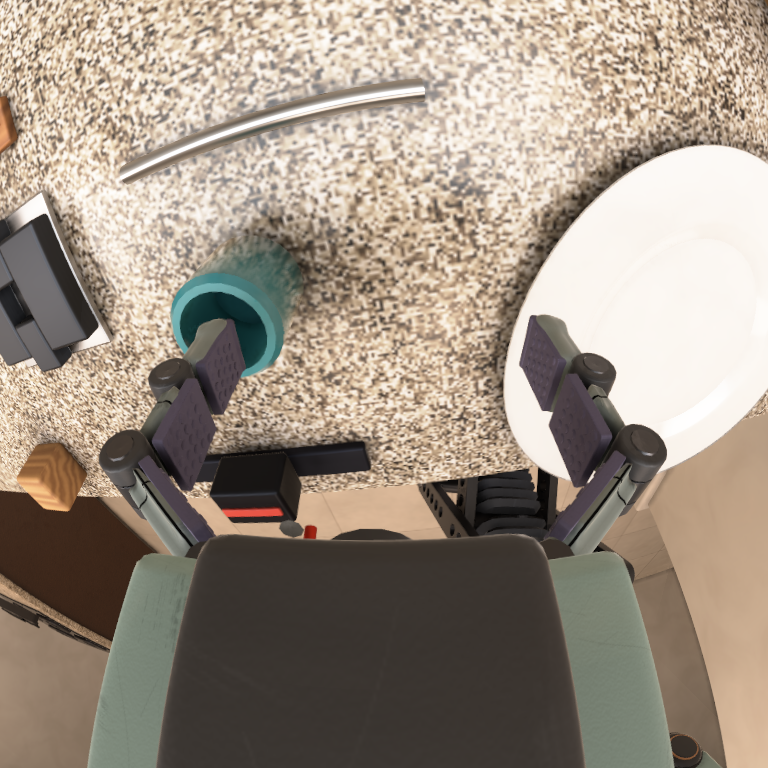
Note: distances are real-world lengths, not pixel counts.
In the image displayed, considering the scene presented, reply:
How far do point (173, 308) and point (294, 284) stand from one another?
6.2 cm

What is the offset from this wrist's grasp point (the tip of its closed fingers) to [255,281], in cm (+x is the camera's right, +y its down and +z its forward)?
(-5.5, -2.8, 1.9)

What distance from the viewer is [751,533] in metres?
0.98

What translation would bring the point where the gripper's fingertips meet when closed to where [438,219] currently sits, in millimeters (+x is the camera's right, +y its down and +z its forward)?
(29, -70, 51)

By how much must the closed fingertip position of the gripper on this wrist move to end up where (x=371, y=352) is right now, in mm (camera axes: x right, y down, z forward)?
(-7, -4, 105)

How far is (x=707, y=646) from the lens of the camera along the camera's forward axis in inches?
43.74

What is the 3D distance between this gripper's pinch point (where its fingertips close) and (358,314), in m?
0.09

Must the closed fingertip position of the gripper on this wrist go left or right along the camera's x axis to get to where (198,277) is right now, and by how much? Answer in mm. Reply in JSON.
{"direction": "left", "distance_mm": 80}

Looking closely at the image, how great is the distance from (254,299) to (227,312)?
0.07m

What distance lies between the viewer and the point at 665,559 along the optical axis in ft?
9.59

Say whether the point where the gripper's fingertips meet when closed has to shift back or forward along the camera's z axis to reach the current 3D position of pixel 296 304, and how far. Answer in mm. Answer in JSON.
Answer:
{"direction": "forward", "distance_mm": 56}

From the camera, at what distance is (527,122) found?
15.4 cm

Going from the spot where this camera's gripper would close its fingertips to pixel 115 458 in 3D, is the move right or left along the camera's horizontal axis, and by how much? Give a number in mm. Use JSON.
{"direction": "left", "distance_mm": 65}

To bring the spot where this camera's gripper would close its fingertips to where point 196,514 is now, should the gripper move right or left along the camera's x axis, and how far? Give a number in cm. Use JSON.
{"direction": "left", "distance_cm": 3.8}

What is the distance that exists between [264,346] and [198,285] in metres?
0.05

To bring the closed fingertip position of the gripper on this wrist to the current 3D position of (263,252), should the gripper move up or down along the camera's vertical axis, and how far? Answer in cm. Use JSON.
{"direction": "up", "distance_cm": 4.9}

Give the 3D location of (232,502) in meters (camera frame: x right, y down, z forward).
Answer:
(-0.114, 0.089, 0.269)

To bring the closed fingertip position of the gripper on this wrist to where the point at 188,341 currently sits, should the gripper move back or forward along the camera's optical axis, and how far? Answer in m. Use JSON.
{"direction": "forward", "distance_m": 0.034}

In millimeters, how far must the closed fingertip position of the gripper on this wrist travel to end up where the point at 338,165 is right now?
100

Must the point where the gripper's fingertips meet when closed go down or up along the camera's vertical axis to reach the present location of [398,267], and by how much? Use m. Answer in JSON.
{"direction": "up", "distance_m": 0.048}
